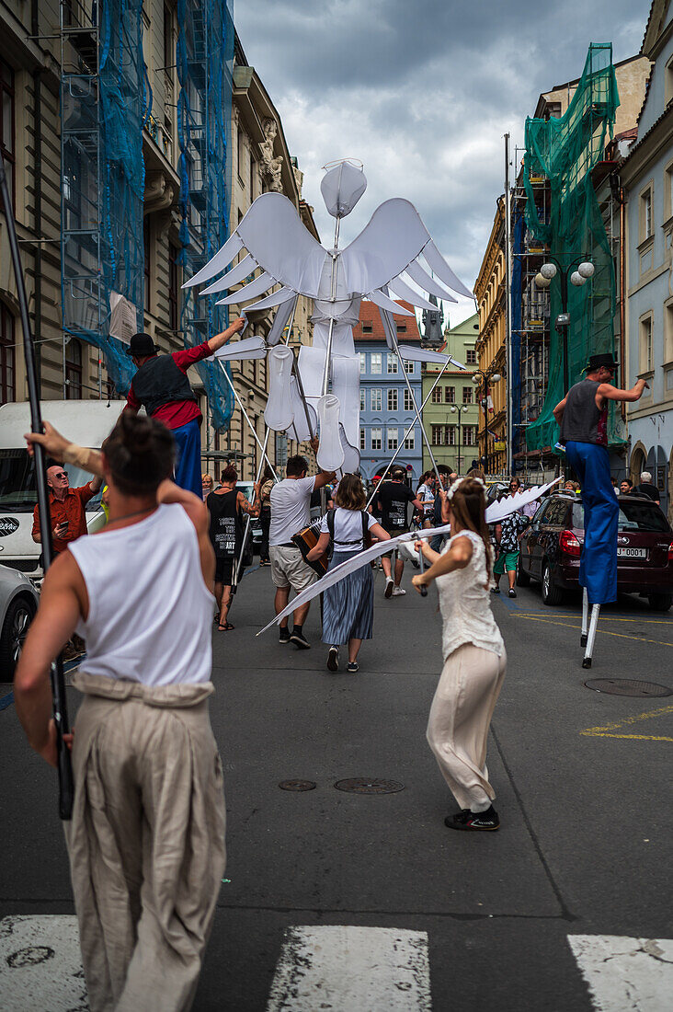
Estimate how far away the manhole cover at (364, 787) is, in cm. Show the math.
Opposite edges: (333, 784), (404, 787)
Actual size ≈ 38.7 cm
Size in the image = √((404 - 333)² + (787 - 784)²) = 71 px
Focal length ≈ 980 px
Depth = focal length · actual size / size in the image = 980 · 38.7 / 71 = 534.2 cm
